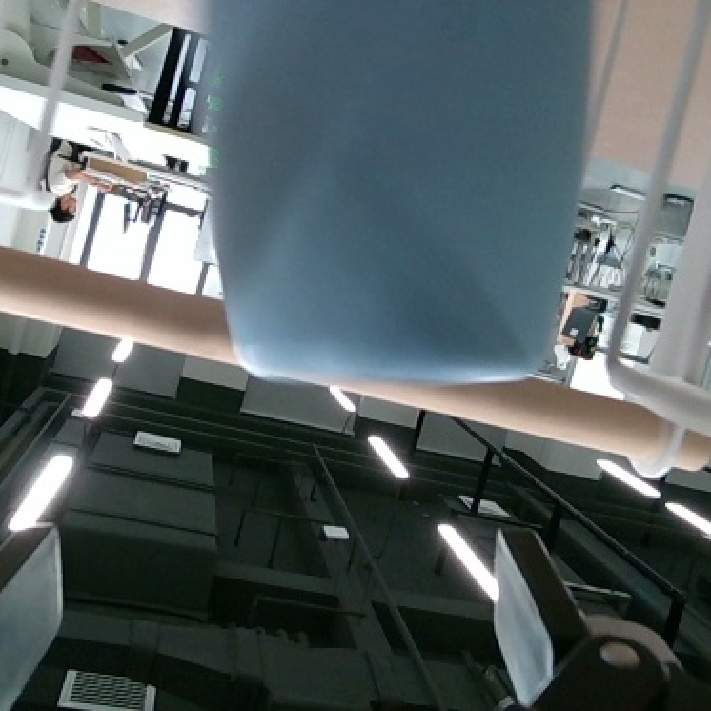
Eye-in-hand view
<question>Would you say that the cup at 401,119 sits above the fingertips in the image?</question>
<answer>Yes.</answer>
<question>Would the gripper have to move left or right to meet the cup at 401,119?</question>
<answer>Right.</answer>
